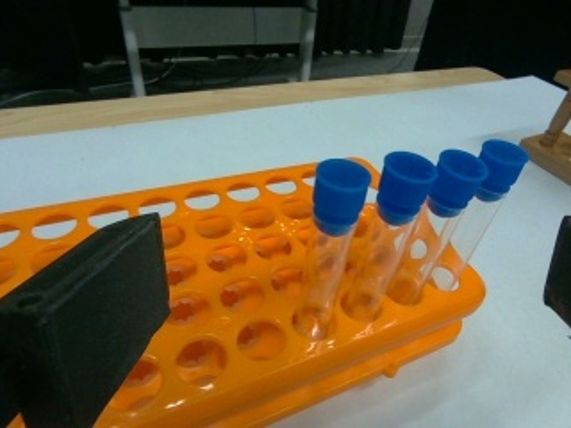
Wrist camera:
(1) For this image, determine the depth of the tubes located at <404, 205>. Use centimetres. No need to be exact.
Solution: The tubes located at <404, 205> appears at a camera distance of 12 centimetres.
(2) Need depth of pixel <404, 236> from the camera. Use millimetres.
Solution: Relative to the camera, pixel <404, 236> sits at a depth of 127 millimetres.
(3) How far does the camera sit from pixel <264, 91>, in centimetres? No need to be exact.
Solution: The camera is separated from pixel <264, 91> by 49 centimetres.
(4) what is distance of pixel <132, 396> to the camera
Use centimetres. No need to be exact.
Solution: Seen from the camera, pixel <132, 396> lies at a depth of 13 centimetres.
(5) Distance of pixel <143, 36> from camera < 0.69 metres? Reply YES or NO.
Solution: NO
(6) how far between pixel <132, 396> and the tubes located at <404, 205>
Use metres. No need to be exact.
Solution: In the real scene, pixel <132, 396> and the tubes located at <404, 205> are separated by 0.11 metres, point to point.
